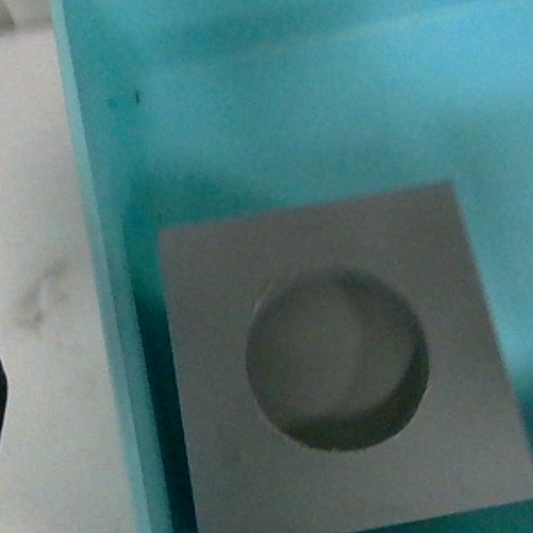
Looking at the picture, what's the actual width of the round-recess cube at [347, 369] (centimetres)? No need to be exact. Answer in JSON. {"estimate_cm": 9}
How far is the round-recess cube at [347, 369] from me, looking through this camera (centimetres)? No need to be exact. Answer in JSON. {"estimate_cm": 20}
